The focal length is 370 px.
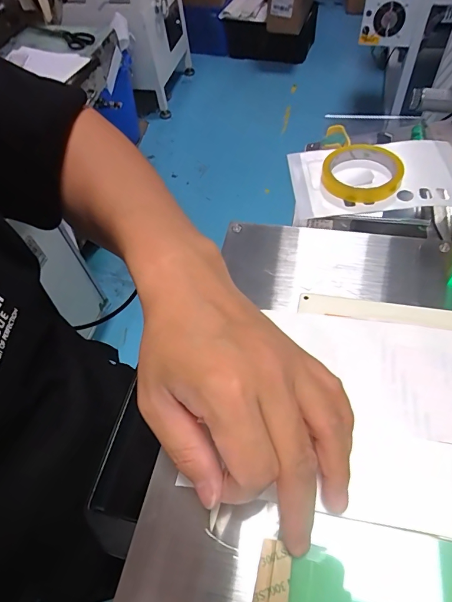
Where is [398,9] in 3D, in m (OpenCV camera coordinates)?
(0.733, -1.235, 1.589)

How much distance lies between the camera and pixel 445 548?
0.572 ft

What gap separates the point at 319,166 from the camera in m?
0.492

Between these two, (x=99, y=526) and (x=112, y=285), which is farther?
(x=112, y=285)

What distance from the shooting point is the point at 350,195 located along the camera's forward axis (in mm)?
442

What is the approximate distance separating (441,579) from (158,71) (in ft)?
8.800

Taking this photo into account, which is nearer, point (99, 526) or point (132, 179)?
point (99, 526)

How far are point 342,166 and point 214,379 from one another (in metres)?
0.423

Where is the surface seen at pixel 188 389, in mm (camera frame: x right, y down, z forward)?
(-17, 40, 170)

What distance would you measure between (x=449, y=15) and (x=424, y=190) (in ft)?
5.950

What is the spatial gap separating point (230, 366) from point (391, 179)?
380 mm

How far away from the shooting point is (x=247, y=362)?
6.69 inches

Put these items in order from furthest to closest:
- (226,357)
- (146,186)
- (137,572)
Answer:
(146,186), (137,572), (226,357)

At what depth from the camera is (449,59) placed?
1768 mm

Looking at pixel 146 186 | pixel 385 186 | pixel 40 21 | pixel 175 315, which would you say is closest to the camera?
pixel 175 315

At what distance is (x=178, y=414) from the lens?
18.4 cm

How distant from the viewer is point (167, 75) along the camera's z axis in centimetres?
246.2

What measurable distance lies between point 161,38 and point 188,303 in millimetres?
2649

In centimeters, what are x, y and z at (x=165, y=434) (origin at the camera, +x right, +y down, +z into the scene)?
(-3.0, 6.6, 18.5)

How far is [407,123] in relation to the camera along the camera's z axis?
562mm

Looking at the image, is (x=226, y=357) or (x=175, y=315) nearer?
(x=226, y=357)

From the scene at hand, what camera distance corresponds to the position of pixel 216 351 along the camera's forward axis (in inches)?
6.72
